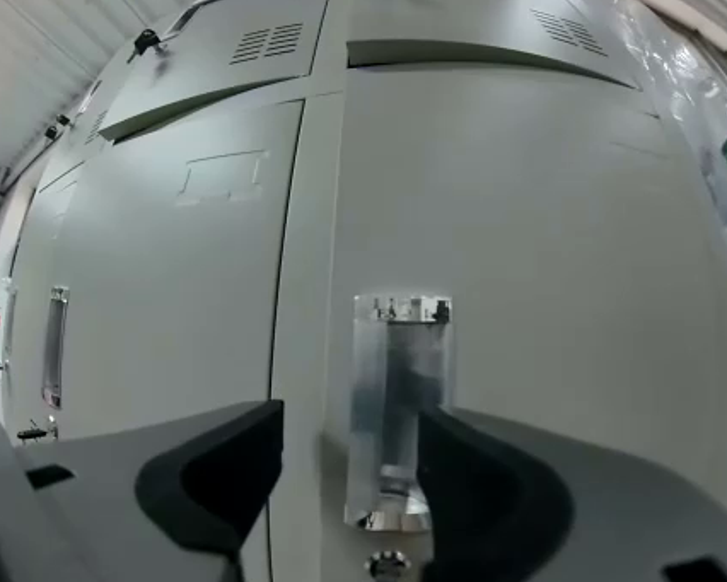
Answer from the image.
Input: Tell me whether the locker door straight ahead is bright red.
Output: No, it's grey.
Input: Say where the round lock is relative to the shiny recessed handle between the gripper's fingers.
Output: The round lock is just below the shiny handle.
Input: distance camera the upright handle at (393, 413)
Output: I'd say 109 mm.
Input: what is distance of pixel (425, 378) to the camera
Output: 110 mm.
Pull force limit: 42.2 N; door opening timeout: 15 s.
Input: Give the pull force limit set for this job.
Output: 42.2 N
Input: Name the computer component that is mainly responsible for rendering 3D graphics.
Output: The GPU (graphics processing unit)
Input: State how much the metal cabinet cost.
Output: I can't tell the cabinet's price from a photo.
